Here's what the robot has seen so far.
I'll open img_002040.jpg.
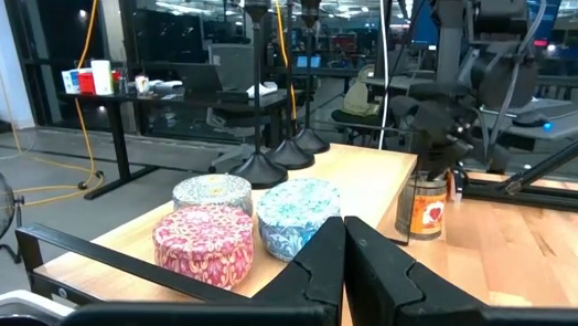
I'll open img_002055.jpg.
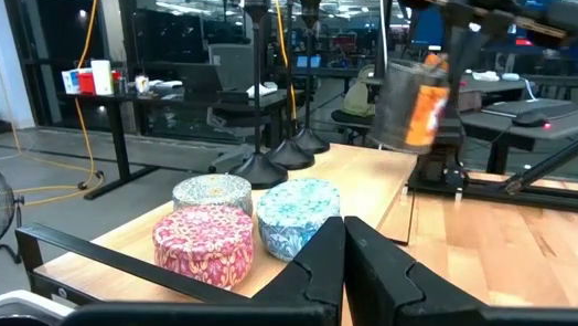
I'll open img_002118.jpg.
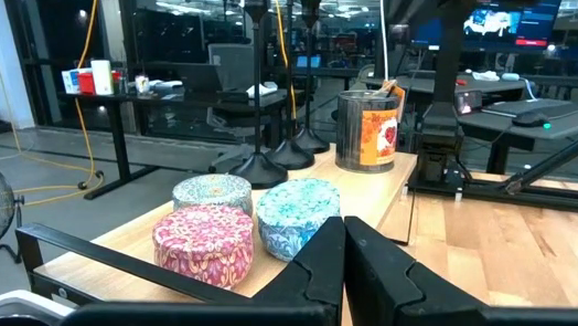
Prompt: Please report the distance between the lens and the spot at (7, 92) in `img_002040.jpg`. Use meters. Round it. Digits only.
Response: 3.8

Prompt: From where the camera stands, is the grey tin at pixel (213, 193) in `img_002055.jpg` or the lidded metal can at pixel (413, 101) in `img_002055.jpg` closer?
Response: grey tin

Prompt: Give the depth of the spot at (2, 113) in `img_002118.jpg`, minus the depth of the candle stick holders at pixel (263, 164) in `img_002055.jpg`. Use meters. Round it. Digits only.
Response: 3.4

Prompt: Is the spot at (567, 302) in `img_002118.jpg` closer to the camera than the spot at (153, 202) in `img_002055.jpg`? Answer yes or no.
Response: yes

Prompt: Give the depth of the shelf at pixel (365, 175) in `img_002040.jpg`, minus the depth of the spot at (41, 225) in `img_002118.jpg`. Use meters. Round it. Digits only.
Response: 0.2

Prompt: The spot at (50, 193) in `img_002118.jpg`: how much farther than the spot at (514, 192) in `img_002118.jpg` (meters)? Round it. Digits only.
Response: 2.0

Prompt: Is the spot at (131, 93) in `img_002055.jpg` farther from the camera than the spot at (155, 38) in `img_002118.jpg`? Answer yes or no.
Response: no

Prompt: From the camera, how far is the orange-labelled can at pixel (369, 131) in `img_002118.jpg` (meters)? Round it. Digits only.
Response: 0.4

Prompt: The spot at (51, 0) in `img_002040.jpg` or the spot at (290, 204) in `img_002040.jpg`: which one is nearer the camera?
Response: spot at (290, 204) in `img_002040.jpg`

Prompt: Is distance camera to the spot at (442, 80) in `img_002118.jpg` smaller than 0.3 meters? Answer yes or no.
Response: no

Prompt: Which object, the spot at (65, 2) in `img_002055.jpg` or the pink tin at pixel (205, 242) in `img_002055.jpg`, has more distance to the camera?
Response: spot at (65, 2) in `img_002055.jpg`

